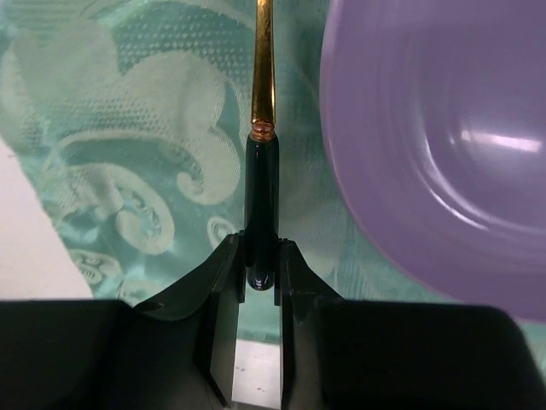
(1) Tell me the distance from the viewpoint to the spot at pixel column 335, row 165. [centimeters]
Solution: 10.9cm
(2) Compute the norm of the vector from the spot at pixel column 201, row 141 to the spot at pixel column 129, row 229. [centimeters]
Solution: 8.2cm
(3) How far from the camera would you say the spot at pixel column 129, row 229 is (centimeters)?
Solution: 18.9cm
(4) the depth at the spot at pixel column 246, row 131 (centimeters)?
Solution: 13.3cm
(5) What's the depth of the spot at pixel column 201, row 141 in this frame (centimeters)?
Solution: 14.0cm
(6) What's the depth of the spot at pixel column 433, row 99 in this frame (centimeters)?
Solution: 10.9cm
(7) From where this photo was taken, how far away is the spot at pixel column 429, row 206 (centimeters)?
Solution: 13.4cm
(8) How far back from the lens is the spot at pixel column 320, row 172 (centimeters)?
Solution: 14.0cm
